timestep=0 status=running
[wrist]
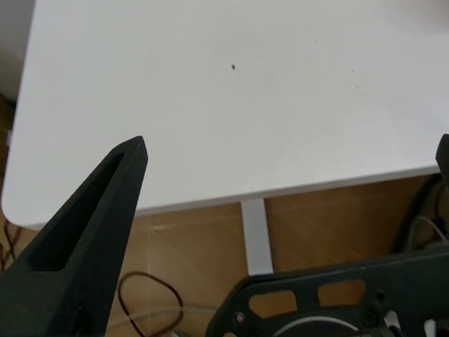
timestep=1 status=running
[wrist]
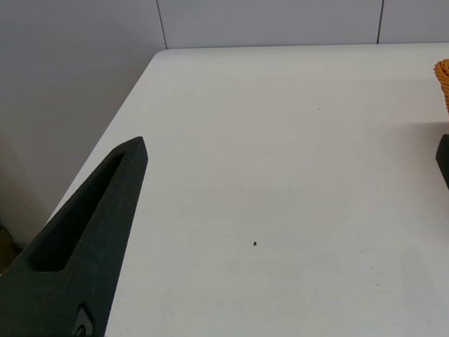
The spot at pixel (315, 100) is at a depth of 55.7 centimeters.
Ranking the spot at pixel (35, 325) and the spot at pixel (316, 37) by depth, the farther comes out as the spot at pixel (316, 37).
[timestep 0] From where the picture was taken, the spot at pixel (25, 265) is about 7.9 centimeters away.
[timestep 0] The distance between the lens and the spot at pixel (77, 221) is 9.3 centimeters.
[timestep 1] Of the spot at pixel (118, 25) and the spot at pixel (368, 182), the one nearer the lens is the spot at pixel (368, 182).
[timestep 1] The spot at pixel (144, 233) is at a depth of 39.6 centimeters.
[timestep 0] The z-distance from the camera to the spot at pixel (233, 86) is 35.5 centimeters.
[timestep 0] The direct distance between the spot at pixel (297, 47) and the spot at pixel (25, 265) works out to 32.3 centimeters.
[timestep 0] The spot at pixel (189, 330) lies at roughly 106.6 centimeters from the camera.
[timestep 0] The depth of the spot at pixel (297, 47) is 35.4 centimeters.
